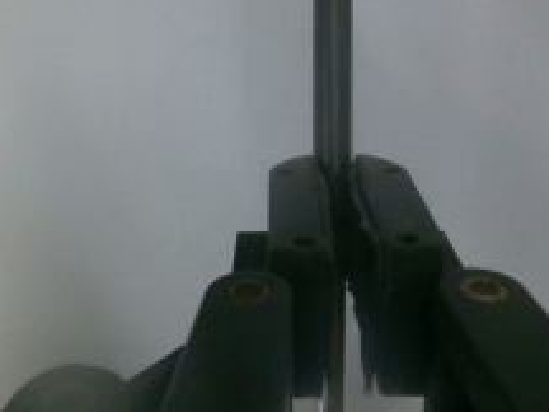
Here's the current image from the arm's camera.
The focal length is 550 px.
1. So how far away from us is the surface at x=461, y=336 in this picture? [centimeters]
The depth is 6.4 centimeters.
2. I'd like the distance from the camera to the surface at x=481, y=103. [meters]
0.161 meters from the camera.
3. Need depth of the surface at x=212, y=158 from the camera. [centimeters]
It's 17.0 centimeters away.
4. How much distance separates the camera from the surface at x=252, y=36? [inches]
About 6.8 inches from the camera.
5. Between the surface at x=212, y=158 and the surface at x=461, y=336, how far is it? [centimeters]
About 11.7 centimeters, straight-line.
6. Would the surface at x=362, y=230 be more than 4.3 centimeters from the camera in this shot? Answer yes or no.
Yes
